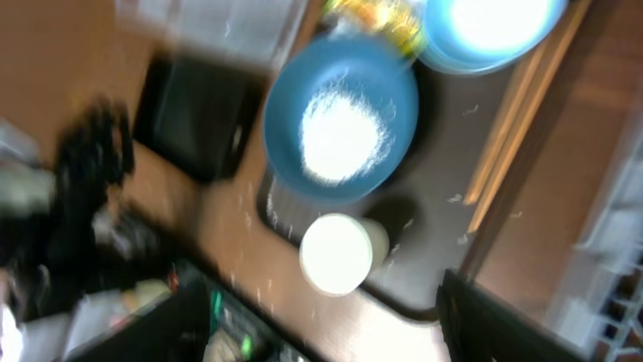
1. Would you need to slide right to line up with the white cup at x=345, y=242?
Yes
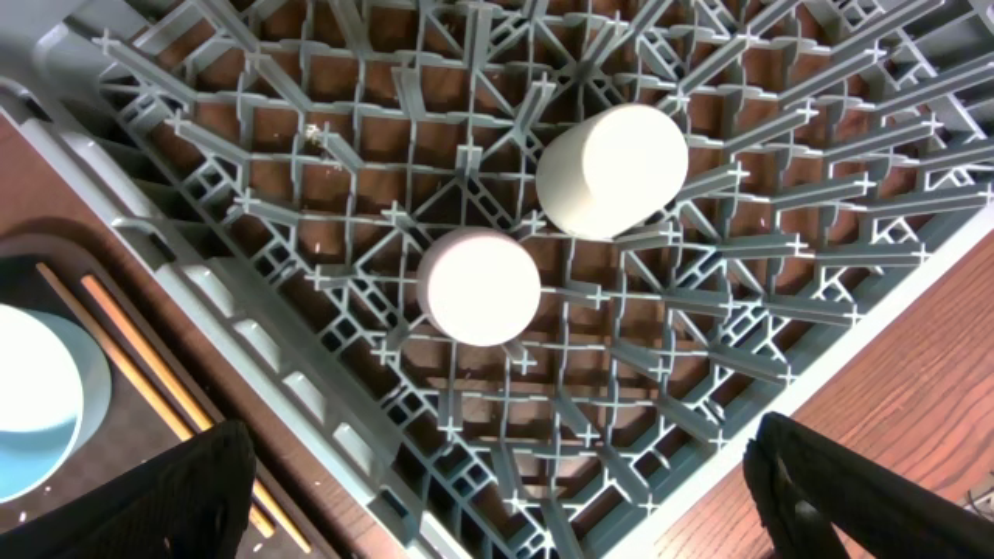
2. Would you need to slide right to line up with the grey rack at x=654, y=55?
Yes
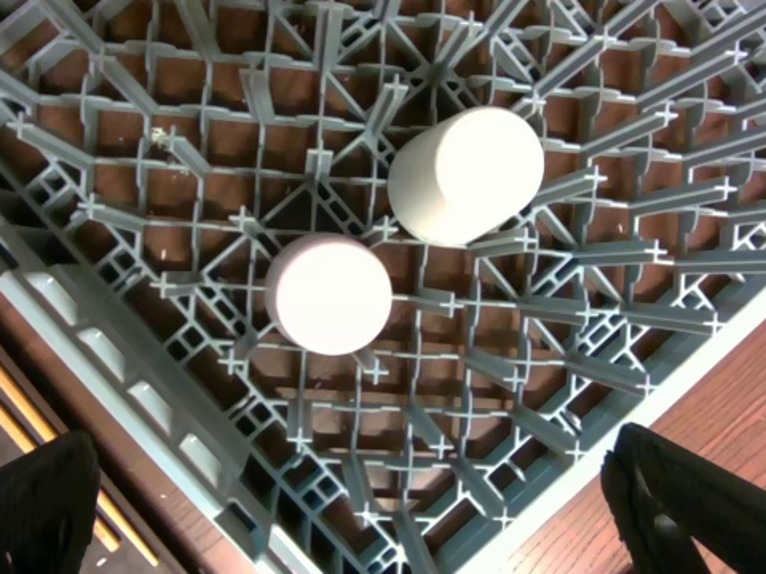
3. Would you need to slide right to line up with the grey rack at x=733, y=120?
Yes
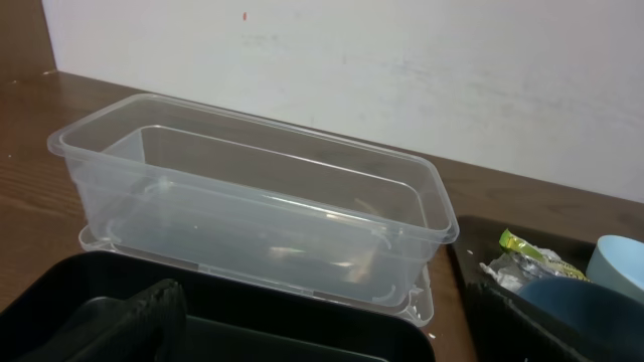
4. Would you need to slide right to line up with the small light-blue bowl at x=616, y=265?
Yes
